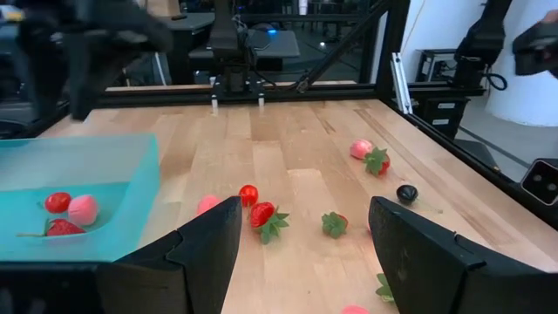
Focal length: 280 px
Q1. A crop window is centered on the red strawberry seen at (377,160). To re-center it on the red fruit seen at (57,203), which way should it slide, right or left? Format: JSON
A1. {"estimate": "left"}

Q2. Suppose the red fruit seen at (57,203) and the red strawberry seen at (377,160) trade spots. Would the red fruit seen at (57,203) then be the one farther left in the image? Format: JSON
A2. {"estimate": "no"}

